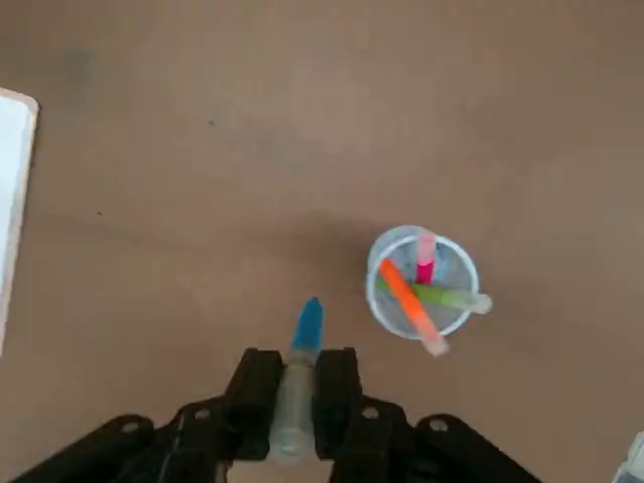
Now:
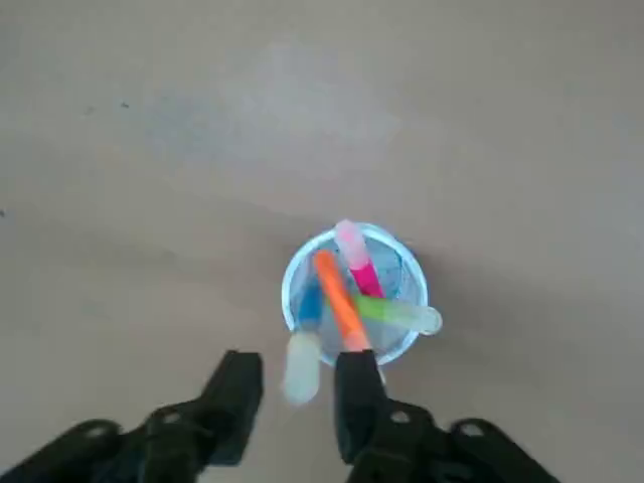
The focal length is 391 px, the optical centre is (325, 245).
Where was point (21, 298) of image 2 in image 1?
[113, 285]
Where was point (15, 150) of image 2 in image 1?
[112, 159]
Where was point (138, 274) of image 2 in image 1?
[218, 265]
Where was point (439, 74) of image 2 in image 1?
[477, 107]
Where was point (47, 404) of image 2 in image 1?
[134, 375]
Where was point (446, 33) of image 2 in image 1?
[484, 74]
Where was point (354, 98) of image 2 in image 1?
[408, 124]
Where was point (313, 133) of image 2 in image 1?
[373, 151]
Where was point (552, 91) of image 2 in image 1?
[566, 123]
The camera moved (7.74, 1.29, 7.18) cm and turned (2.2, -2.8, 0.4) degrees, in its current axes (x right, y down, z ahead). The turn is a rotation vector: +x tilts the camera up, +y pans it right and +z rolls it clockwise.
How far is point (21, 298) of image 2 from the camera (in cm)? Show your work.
Same point in image 1: (113, 285)
Lens distortion: small
With the camera's turn undone = (113, 285) rotated by (-2.2, 2.8, -0.4) degrees = (137, 300)
Disparity in x = 137 - 21 = 116 px
Pixels from centre = 137 - 325 = -188 px
Depth = (focal length × move right - pixels from centre × move ahead) / disparity = (391 × 7.74 - (-188) × 7.18) / 116 = (3026.34 - (-1349.84)) / 116 = 4376.18 / 116 = 37.7 cm
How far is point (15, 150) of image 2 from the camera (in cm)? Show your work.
Same point in image 1: (112, 159)
Lens distortion: small
With the camera's turn undone = (112, 159) rotated by (-2.2, 2.8, -0.4) degrees = (137, 178)
Disparity in x = 137 - 15 = 122 px
Pixels from centre = 137 - 325 = -188 px
Depth = (focal length × move right - pixels from centre × move ahead) / disparity = (391 × 7.74 - (-188) × 7.18) / 122 = (3026.34 - (-1349.84)) / 122 = 4376.18 / 122 = 35.9 cm
